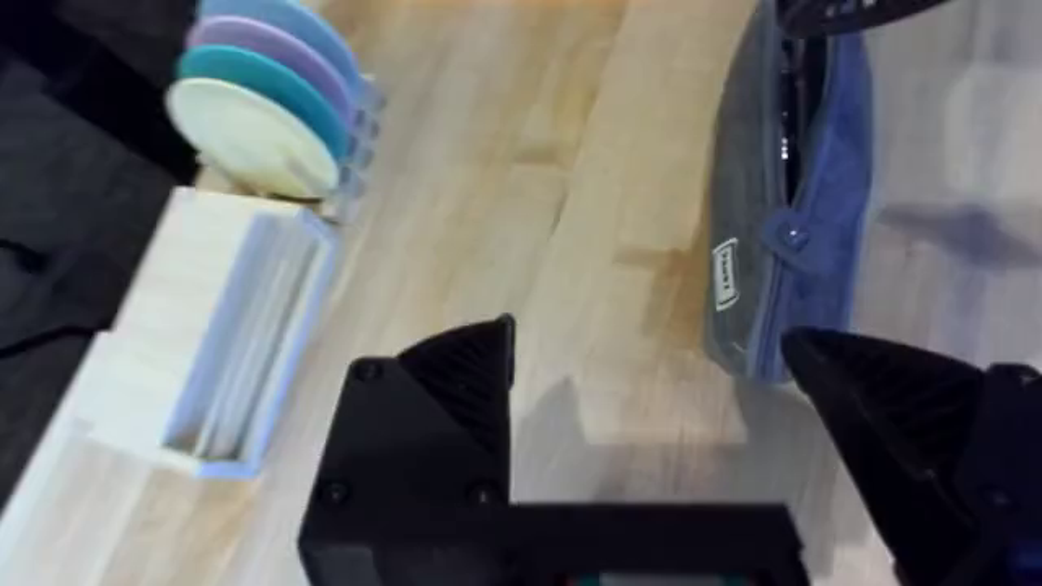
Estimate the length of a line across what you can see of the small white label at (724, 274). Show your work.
Physical size ≈ 3.6 cm
Endpoints: (724, 243), (726, 308)
Size in the image = sqrt((726 - 724)^2 + (308 - 243)^2) = 65 px
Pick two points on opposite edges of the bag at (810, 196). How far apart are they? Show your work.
Physical size ≈ 8.3 cm
Endpoints: (710, 185), (865, 203)
Size in the image = sqrt((865 - 710)^2 + (203 - 185)^2) = 156 px
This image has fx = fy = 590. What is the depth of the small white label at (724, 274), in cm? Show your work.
Depth = focal length * physical size / size in the image = 590 * 3.6 / 65 = 32.7 cm
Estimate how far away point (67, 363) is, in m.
1.641
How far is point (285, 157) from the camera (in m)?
0.408
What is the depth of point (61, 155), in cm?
196.6
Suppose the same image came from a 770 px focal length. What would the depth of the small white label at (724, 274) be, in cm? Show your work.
Depth = focal length * physical size / size in the image = 770 * 3.6 / 65 = 42.6 cm
